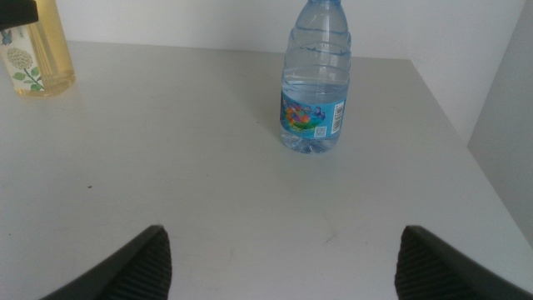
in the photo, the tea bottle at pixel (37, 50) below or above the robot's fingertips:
above
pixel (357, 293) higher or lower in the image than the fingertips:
lower
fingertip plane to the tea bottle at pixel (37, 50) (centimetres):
34
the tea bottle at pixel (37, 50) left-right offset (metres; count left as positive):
0.27
